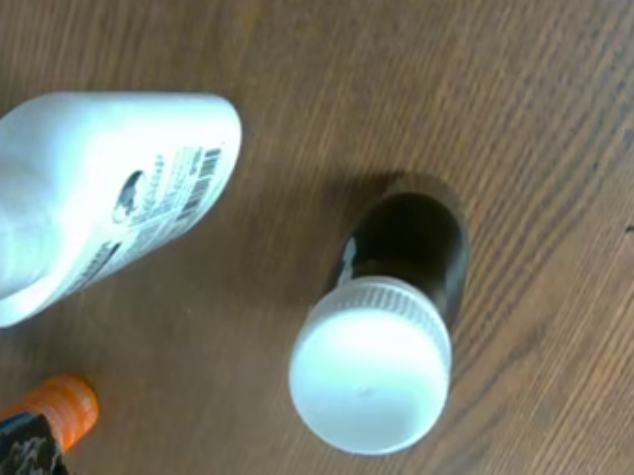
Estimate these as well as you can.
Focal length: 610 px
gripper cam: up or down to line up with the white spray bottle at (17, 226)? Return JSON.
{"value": "up"}

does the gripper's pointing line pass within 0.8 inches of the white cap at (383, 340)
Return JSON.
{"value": true}

